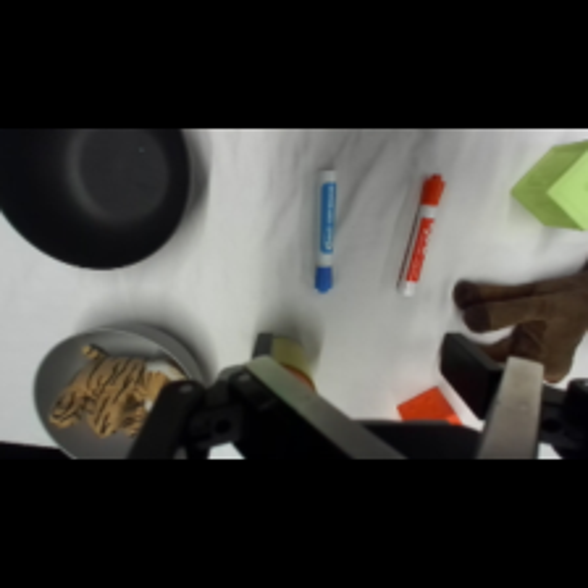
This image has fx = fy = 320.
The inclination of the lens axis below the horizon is 75 deg.
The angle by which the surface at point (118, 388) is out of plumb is 60 deg.
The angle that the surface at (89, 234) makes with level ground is 61 deg.
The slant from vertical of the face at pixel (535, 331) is 14 deg.
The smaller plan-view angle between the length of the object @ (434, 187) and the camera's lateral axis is 80 deg.
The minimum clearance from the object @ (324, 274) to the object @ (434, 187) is 7.1 cm.
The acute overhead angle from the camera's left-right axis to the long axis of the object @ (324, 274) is 89 deg.
